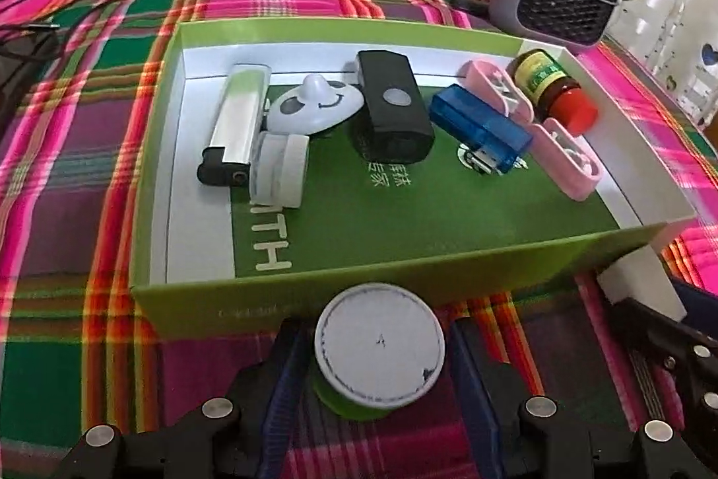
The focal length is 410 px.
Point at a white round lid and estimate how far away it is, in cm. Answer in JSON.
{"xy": [380, 351], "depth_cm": 9.9}
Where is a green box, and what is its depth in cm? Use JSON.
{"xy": [309, 288], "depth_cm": 10.5}
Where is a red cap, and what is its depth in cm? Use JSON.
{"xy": [574, 110], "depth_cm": 20.6}
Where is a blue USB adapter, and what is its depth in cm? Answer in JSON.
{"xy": [481, 129], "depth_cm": 18.9}
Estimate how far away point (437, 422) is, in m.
0.118
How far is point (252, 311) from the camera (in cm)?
10.9
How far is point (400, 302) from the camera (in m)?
0.107
